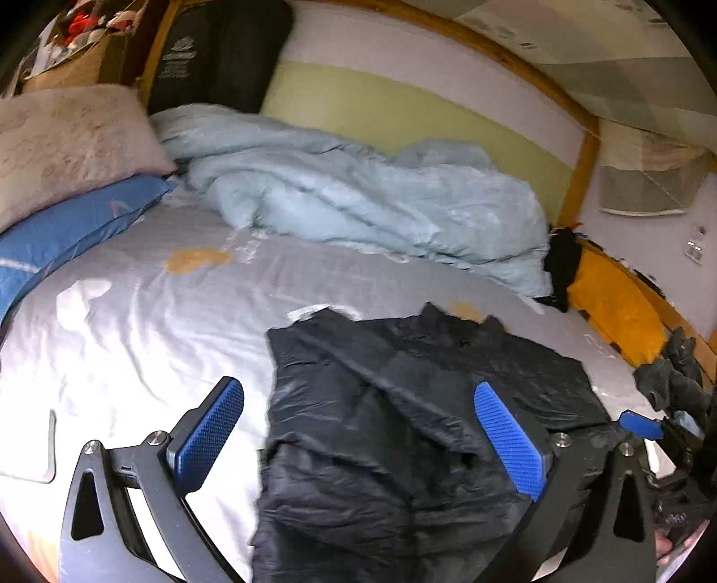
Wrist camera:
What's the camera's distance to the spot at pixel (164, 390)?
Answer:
0.221 m
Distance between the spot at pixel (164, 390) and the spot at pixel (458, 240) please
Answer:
0.690 m
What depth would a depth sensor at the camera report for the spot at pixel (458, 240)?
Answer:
0.673 m
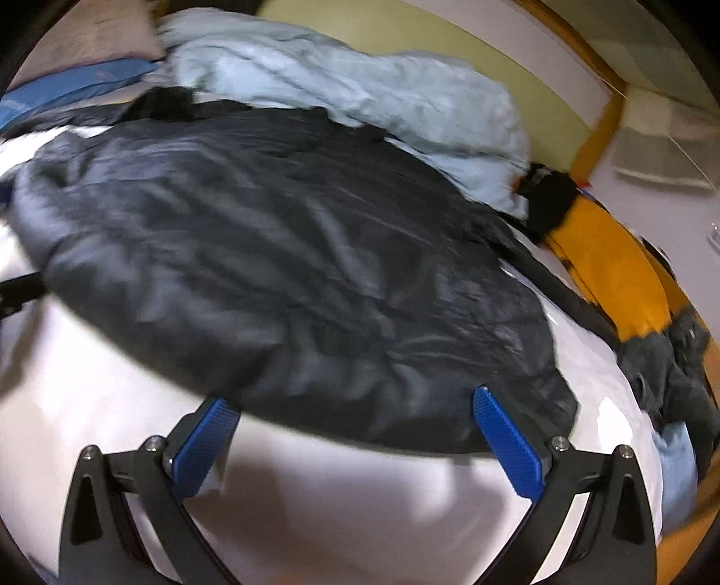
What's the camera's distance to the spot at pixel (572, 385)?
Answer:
0.200 m
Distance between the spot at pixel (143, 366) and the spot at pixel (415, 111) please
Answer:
0.664 m
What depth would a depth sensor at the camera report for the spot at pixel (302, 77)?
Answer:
0.469 m
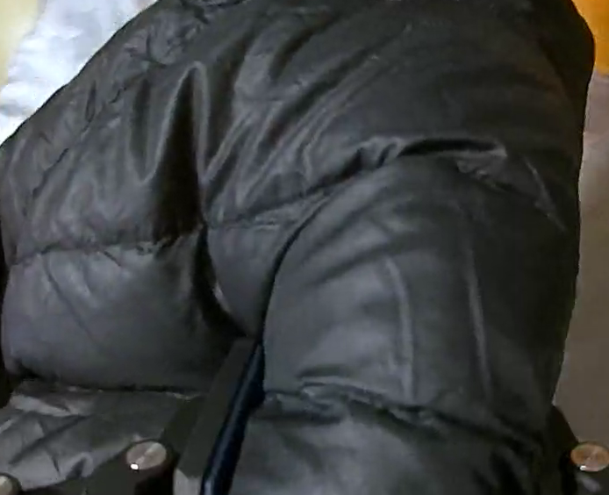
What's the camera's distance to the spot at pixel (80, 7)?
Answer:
0.608 m
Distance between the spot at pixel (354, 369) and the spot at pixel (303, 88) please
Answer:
0.053 m
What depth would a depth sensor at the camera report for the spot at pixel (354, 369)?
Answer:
0.078 m
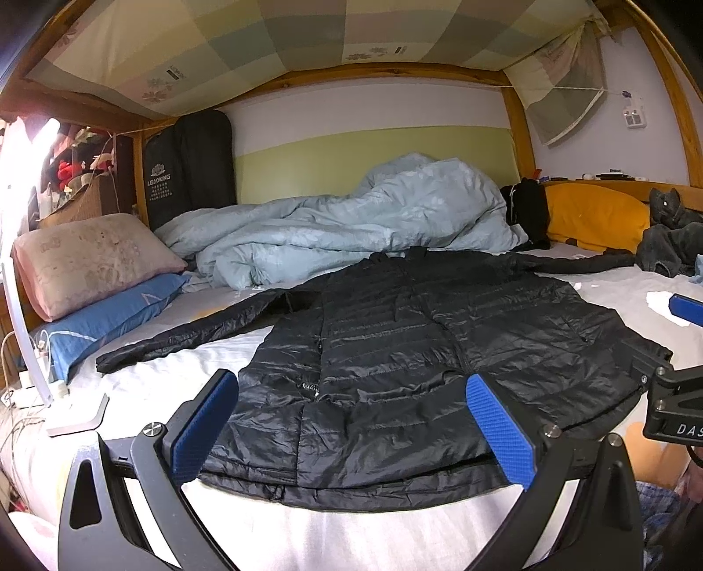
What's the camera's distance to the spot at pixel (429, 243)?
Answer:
0.810 m
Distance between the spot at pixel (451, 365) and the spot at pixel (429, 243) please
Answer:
0.605 m
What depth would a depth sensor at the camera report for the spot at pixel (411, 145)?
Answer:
1.087 m
